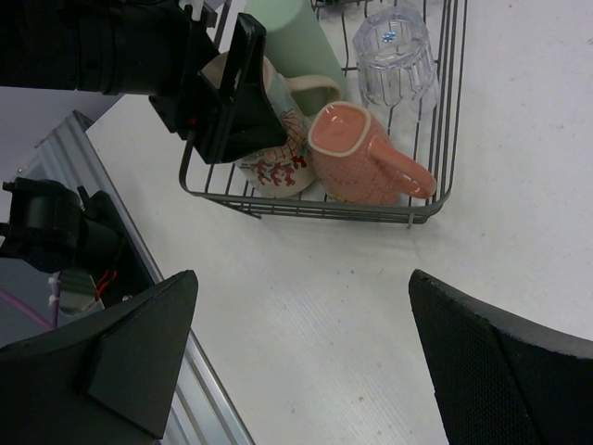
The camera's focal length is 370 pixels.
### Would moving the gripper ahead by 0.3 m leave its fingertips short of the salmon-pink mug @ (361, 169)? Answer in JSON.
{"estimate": false}

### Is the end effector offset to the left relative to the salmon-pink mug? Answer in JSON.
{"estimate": true}

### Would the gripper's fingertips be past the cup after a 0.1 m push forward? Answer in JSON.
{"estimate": false}

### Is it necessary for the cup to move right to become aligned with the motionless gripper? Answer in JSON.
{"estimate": true}

